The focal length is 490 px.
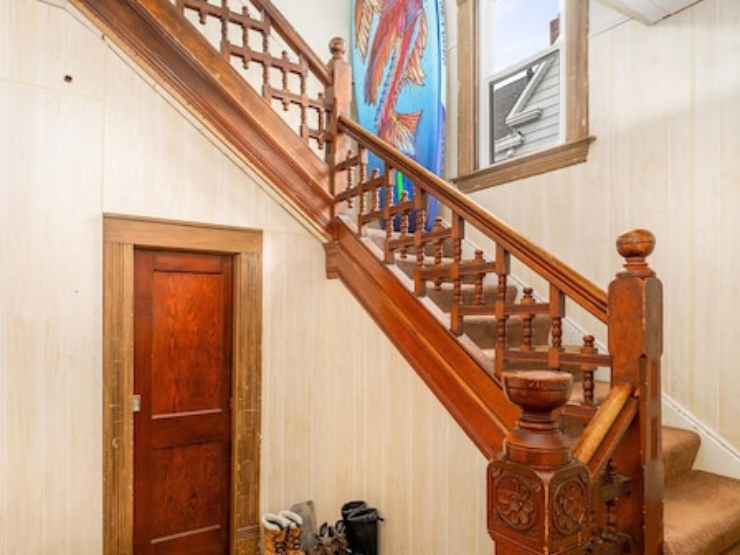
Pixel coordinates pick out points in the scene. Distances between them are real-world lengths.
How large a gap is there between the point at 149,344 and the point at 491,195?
2441 mm

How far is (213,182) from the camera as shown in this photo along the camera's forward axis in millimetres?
2900

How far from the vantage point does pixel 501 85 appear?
3.63 meters

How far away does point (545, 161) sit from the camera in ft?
10.3

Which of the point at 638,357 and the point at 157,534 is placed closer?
the point at 638,357

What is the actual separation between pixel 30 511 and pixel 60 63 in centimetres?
225

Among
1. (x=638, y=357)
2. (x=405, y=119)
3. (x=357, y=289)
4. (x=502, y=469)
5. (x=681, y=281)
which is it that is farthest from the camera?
(x=405, y=119)

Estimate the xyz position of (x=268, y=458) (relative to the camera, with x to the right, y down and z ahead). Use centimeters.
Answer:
(-64, 113, 307)

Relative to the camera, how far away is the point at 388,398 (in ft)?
9.00

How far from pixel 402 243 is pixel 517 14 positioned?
2.16 meters

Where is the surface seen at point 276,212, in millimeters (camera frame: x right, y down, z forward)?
(-608, -420, 3129)

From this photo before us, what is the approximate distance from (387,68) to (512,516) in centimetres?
355

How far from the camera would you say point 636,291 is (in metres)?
1.58

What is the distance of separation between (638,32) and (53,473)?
3.75m

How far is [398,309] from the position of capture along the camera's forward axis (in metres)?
2.52

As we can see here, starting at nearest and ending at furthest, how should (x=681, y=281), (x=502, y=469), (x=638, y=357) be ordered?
(x=502, y=469) → (x=638, y=357) → (x=681, y=281)

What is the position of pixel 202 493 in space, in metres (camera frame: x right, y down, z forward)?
(-1.02, 1.30, 2.95)

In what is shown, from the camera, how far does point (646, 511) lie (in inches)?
60.4

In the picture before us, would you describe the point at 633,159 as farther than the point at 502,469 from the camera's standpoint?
Yes

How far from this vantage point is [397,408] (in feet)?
8.79

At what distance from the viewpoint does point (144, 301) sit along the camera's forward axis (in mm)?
2745

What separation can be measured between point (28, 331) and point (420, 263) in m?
1.95

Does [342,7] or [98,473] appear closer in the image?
[98,473]
